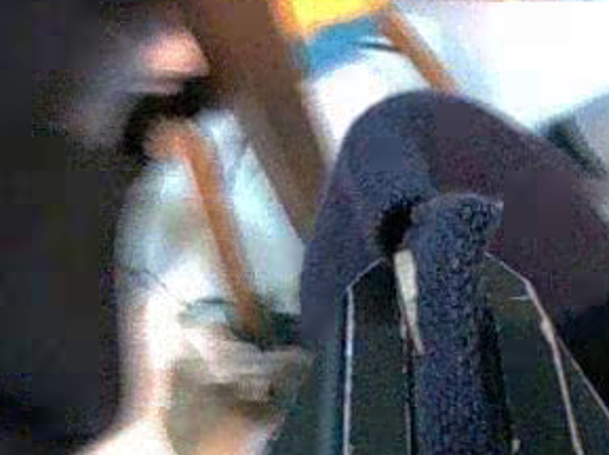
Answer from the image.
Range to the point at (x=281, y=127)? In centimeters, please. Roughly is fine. 57 centimeters
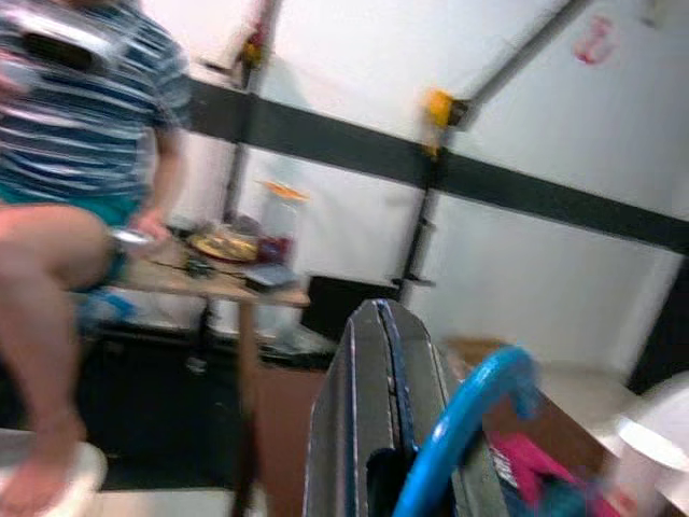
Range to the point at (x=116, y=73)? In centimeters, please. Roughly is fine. 90 centimeters
